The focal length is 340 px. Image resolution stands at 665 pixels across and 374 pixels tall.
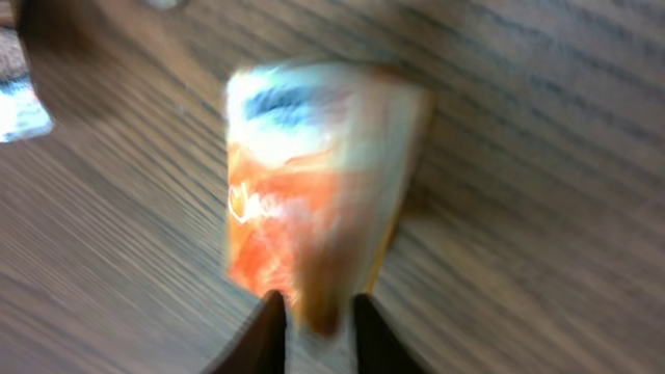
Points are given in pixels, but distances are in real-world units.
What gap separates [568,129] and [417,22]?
5.5 cm

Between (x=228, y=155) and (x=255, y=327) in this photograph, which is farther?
(x=228, y=155)

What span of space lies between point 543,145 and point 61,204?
0.671 feet

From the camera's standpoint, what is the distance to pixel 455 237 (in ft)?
0.385

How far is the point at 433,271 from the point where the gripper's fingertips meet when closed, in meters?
0.048

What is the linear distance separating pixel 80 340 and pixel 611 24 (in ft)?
0.890

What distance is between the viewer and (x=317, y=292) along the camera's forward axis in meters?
0.092

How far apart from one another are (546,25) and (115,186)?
6.76 inches

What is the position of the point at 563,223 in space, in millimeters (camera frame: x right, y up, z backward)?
(75, -12, -107)

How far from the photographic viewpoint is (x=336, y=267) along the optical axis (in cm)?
9.4

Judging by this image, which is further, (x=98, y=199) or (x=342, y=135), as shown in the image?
(x=98, y=199)

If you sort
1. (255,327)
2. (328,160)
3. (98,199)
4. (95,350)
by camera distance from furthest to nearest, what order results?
(95,350), (98,199), (328,160), (255,327)

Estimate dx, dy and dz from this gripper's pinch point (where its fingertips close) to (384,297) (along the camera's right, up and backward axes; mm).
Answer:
(22, -9, -37)

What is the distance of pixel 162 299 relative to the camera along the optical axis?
163 millimetres

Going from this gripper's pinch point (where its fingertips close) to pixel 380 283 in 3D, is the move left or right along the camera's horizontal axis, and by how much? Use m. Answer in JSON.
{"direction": "right", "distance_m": 0.020}

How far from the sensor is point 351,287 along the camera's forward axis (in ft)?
0.321

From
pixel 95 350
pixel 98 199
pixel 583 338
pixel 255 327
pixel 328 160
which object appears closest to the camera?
pixel 255 327

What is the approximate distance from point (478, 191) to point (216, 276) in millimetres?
113

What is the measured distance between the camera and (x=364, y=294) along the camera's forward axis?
0.088 metres

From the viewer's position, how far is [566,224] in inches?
4.21

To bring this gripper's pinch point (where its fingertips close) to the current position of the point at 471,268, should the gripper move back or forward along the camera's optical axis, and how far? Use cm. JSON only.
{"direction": "forward", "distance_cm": 2.4}

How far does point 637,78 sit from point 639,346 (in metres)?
0.088

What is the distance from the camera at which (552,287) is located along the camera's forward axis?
0.374ft

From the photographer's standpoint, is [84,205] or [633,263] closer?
[633,263]

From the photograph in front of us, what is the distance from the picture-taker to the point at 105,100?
137 millimetres

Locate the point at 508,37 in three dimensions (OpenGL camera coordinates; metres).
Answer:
(0.052, 0.043, -0.096)

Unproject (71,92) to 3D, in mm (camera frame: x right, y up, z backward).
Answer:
(-109, 39, -141)
